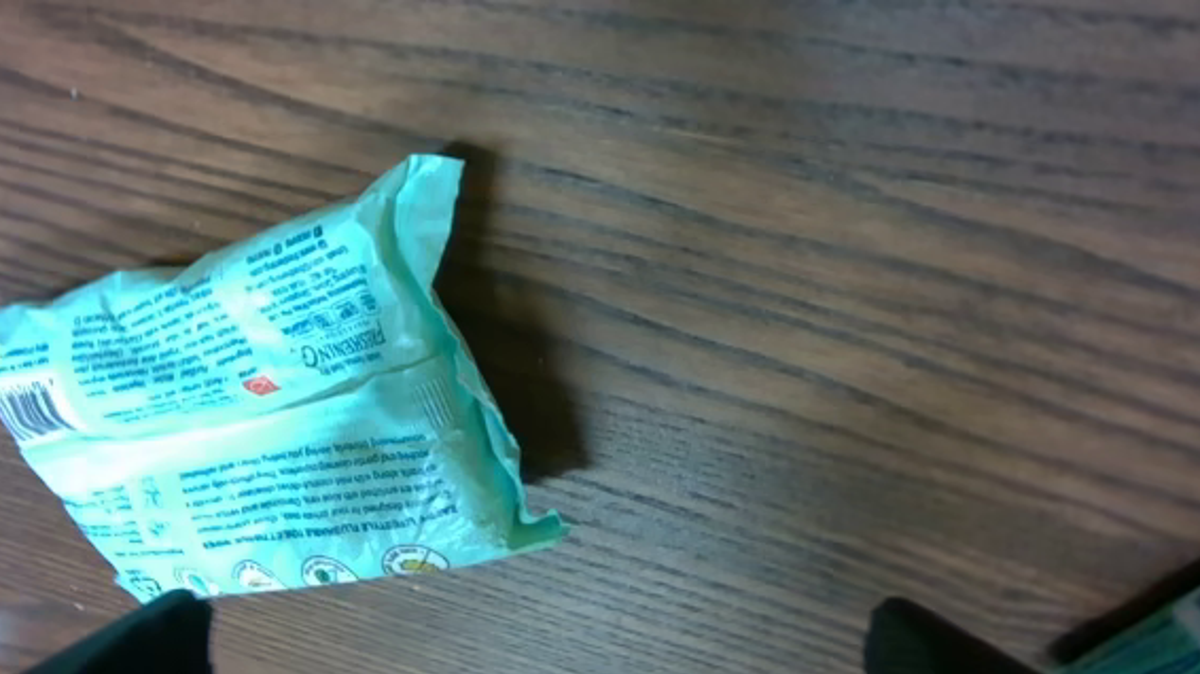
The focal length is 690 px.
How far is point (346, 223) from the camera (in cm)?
10.8
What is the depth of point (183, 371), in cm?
12.8
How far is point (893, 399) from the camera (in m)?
0.129
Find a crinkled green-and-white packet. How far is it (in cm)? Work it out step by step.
Position in the image: (244, 403)
Endpoints: (204, 257), (320, 583)
Apparent size = sqrt((320 - 204)^2 + (583 - 257)^2) = 346 px
Physical size ≈ 6.7 cm
Distance = focal length * physical size / apparent size = 690 * 6.7 / 346 = 13.4 cm
